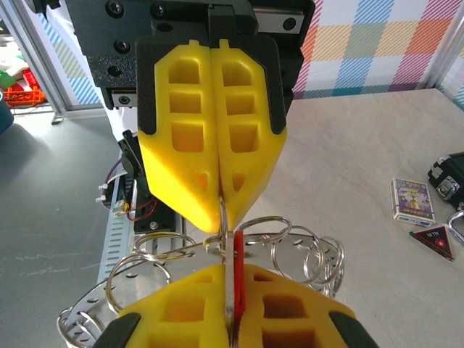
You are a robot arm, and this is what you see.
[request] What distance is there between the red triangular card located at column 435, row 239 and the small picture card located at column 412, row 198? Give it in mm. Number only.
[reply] 76
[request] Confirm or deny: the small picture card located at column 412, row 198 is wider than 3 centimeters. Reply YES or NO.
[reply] YES
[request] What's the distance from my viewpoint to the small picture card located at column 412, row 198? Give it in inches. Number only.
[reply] 19.8
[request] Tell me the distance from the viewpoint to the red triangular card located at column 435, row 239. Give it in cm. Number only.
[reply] 46.1
